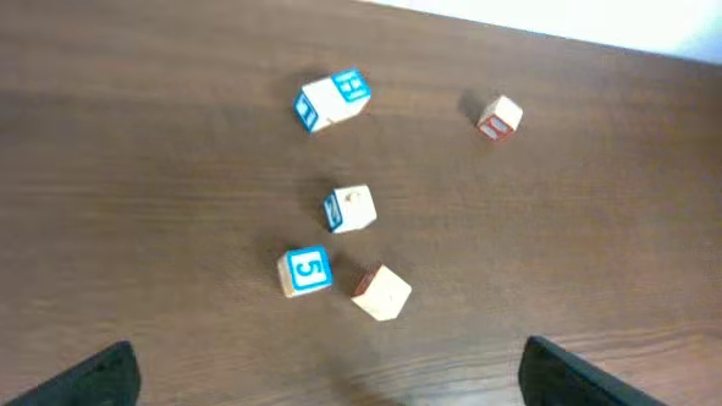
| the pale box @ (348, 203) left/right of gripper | Right |
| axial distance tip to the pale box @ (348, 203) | 23 centimeters |
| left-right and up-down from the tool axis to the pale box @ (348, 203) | 1 centimeter right / 6 centimeters down |
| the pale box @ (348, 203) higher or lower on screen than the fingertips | Higher |
